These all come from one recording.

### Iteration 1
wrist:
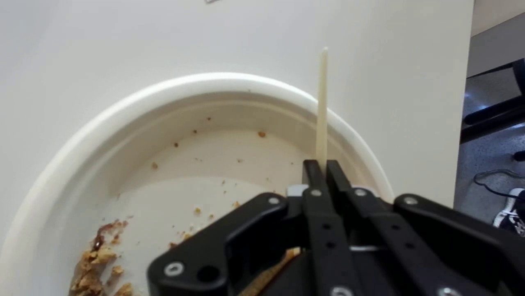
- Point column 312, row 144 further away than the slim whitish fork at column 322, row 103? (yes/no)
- Yes

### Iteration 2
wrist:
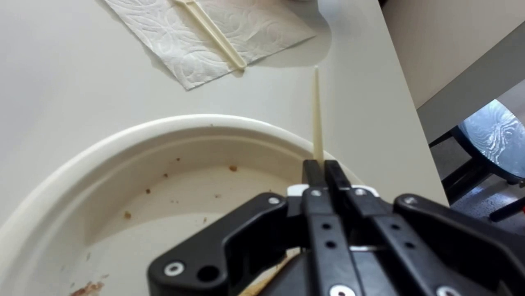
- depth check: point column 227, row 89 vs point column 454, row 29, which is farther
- Point column 454, row 29
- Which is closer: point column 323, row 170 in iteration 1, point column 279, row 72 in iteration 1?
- Point column 323, row 170 in iteration 1
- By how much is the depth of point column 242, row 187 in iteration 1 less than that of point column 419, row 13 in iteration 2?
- 702 mm
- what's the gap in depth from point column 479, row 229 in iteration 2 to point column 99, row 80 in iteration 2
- Roughly 94 mm
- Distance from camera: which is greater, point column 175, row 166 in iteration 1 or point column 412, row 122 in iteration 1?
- Point column 412, row 122 in iteration 1
